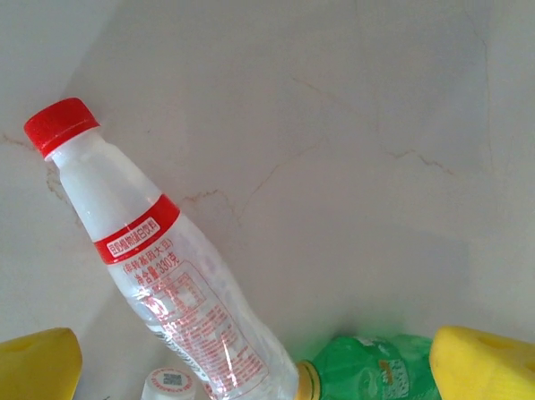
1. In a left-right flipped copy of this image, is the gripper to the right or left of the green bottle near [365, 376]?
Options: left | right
right
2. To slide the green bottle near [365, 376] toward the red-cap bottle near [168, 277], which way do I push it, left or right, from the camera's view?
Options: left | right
left
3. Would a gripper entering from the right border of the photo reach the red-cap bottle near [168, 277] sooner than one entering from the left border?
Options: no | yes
no
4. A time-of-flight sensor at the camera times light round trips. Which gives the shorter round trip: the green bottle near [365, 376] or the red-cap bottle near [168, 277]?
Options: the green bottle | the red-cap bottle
the red-cap bottle
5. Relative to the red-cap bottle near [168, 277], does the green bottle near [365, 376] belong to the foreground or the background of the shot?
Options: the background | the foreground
the background
